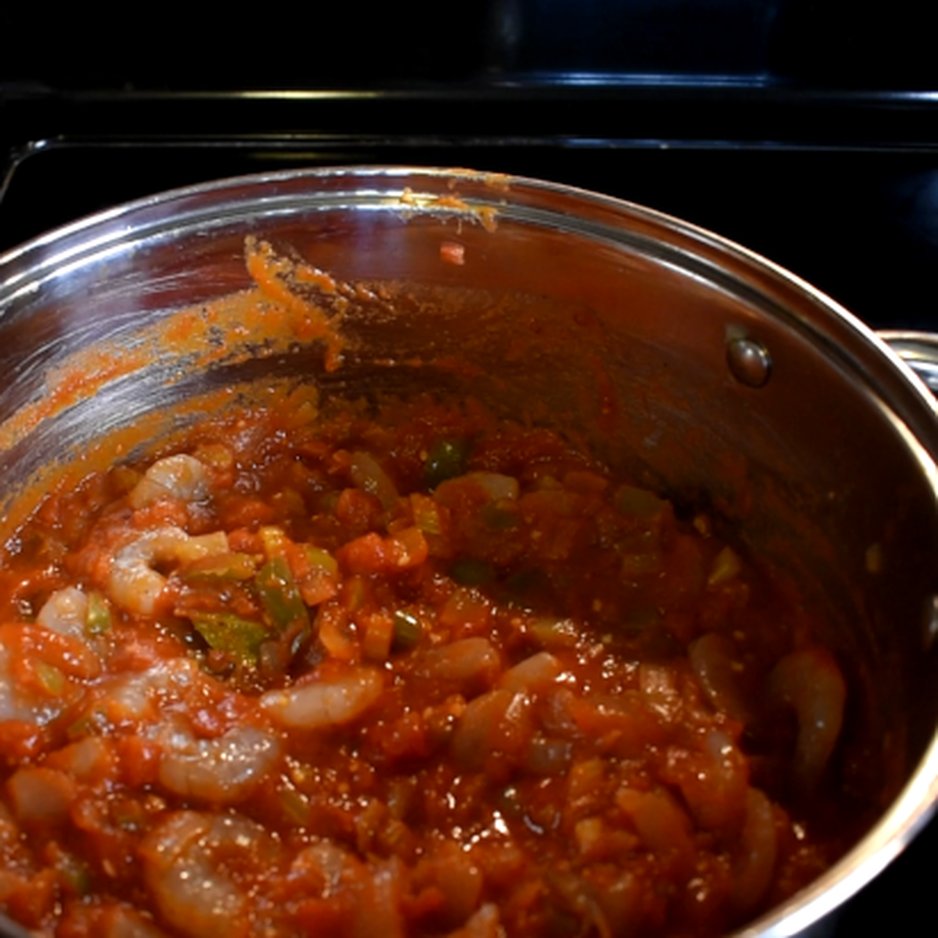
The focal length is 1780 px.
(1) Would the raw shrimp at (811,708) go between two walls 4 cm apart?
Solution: Yes
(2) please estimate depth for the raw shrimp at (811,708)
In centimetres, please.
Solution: 48.0 cm
